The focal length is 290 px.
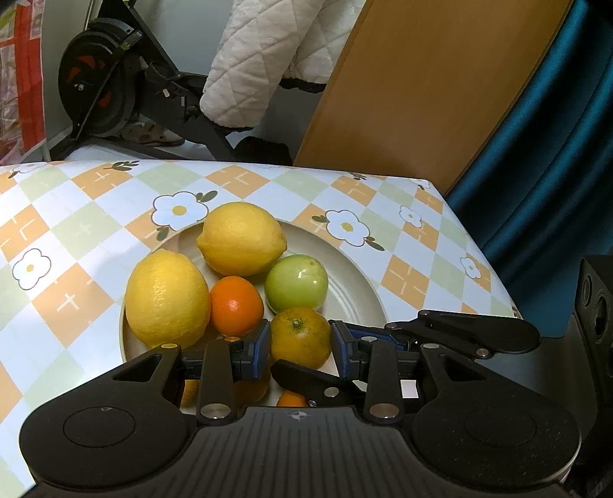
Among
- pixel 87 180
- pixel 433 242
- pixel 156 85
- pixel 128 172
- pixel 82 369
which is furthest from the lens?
pixel 156 85

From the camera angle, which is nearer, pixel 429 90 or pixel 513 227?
pixel 429 90

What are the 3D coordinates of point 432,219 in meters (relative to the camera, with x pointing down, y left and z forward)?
(-0.061, -0.207, 0.407)

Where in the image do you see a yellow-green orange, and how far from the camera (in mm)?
(300, 336), 164 mm

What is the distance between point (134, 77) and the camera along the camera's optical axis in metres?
0.71

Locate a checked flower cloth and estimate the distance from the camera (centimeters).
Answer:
[76,215], 21.2 centimeters

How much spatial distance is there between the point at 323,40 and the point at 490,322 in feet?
2.08

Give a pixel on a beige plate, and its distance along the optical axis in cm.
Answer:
(356,276), 24.5 cm

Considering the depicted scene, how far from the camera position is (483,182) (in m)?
0.46

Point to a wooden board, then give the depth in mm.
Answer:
(421,87), 391 mm

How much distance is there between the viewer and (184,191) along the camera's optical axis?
0.28 m

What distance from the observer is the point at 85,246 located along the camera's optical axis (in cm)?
19.8

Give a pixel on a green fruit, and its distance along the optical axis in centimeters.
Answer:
[296, 283], 19.4 centimeters

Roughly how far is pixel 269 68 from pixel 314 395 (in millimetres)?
611

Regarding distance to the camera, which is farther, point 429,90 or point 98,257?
point 429,90

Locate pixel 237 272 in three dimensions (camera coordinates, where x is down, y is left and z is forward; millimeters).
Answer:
(9, 43, 200)

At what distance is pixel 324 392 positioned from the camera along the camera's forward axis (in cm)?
13.3

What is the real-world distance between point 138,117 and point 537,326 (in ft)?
4.59

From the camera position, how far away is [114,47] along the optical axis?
0.60 m

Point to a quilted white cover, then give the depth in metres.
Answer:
(261,61), 0.494 metres

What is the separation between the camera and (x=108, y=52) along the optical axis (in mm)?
609

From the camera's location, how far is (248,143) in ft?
3.62

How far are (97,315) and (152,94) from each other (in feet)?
3.04
